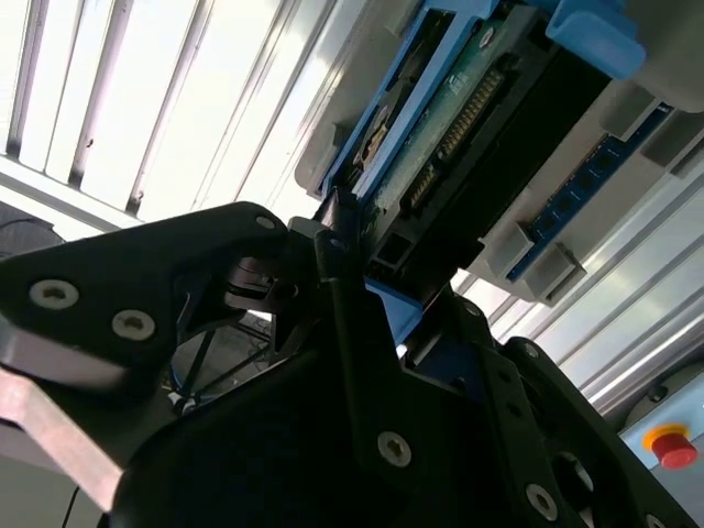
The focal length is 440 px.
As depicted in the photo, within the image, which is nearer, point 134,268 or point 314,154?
point 134,268

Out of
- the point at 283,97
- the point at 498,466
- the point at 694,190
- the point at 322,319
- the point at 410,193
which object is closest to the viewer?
the point at 498,466

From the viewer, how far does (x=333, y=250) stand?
114 mm

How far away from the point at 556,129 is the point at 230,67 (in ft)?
0.702

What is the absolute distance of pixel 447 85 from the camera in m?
0.120

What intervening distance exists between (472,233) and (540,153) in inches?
0.98

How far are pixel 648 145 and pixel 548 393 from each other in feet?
0.766

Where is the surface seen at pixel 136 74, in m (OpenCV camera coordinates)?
(-0.127, -0.112, 0.258)

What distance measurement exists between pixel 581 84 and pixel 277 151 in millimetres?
216

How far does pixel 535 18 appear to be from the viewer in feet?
0.299

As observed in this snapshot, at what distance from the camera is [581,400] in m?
0.105

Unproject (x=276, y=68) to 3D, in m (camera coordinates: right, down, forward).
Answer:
(-0.043, -0.114, 0.256)

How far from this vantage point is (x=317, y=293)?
0.099 meters

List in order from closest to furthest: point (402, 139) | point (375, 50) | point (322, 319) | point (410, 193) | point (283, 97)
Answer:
point (322, 319), point (410, 193), point (402, 139), point (375, 50), point (283, 97)

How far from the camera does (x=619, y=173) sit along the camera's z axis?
10.90 inches

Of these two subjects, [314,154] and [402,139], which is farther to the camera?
[314,154]

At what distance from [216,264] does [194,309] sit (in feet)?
0.037

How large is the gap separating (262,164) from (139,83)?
86 mm

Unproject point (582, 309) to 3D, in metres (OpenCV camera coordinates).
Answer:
(0.185, 0.038, 0.346)

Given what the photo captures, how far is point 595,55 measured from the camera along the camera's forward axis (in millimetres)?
86

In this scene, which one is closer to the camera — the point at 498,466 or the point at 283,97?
the point at 498,466

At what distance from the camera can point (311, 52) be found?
0.823 ft

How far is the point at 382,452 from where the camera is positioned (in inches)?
2.49
